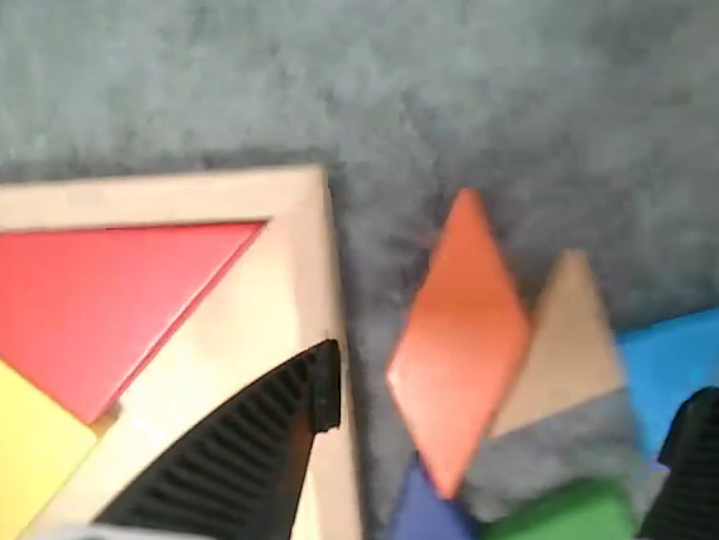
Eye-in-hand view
Q: Check: the spot at (120, 340) nearer than 3 inches to camera? Reply YES or NO.
A: NO
Q: does the spot at (313, 348) sit further than 10 inches away from the lens
Reply YES or NO.
A: NO
Q: Can you measure the spot at (151, 283) to the spot at (594, 326), in inches?
A: Roughly 4.2 inches in a straight line.
Q: Tell me the distance from the viewpoint to the spot at (151, 283). Answer in inches.
A: Somewhere near 5.7 inches.
Q: From the camera, how far is the spot at (53, 212), in inches?
A: The depth is 5.7 inches.
Q: What's the camera depth reading for the spot at (594, 326), in inches?
A: Roughly 5.1 inches.
Q: Is the gap between the camera and the spot at (400, 396) smaller than 2.3 inches? Reply YES or NO.
A: NO
